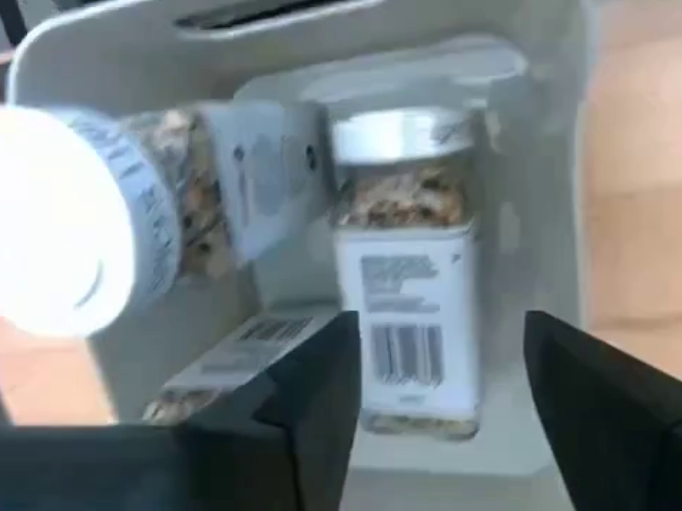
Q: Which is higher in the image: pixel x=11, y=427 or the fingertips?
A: The fingertips
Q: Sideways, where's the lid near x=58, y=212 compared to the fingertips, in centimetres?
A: 7 centimetres to the left
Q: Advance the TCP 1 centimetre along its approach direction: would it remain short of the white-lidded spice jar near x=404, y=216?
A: Yes
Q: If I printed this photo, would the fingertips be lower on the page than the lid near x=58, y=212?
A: Yes
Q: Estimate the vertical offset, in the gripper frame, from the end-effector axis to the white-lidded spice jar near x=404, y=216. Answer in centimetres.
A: 2 centimetres up
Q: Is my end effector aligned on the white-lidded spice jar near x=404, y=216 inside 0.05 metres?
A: Yes
